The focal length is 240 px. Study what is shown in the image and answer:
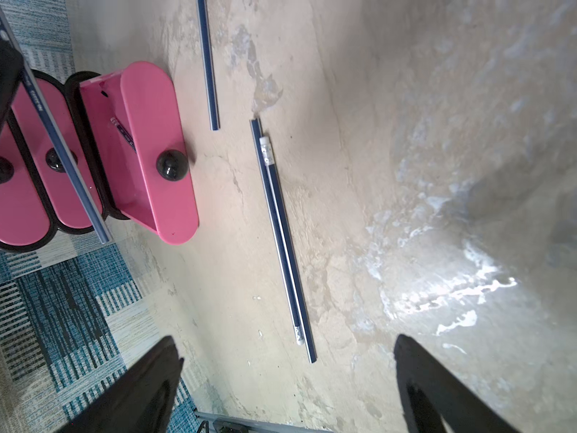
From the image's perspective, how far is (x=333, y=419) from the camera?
0.240 metres

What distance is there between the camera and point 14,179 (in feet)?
0.953

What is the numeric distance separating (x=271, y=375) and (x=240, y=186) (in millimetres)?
226

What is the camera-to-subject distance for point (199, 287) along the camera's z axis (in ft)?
1.251

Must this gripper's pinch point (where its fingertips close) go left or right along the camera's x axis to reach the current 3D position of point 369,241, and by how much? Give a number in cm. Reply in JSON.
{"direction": "right", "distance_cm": 5.1}

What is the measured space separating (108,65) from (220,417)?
0.668m

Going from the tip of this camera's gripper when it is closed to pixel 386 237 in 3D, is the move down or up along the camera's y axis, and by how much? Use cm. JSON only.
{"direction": "up", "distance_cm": 3.8}

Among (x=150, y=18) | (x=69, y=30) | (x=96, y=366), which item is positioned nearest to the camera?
(x=150, y=18)

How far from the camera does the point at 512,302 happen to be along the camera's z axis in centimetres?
11.2

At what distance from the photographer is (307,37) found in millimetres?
139

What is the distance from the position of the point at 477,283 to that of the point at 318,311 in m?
0.118

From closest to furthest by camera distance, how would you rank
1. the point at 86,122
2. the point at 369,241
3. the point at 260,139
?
the point at 369,241, the point at 260,139, the point at 86,122

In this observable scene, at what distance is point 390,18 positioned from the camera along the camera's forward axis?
11.0 cm

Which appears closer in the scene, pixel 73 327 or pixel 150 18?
pixel 150 18

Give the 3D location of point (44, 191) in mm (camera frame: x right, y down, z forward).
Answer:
(-317, -30, 312)

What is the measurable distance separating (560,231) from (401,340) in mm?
73

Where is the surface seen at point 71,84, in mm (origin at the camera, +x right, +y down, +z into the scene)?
(-286, -163, 315)

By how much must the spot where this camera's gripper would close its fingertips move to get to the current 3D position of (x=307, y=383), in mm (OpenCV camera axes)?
(20, 110, 156)

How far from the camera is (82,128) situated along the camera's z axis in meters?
0.334

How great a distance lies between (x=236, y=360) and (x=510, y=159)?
392 millimetres

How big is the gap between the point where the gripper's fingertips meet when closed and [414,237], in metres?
0.088

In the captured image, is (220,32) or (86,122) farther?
(86,122)

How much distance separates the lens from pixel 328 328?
204 millimetres

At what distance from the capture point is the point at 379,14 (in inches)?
4.43

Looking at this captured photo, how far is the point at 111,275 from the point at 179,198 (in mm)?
731

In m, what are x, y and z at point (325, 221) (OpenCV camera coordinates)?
(0.026, 0.003, 0.172)

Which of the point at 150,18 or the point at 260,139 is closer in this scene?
the point at 260,139
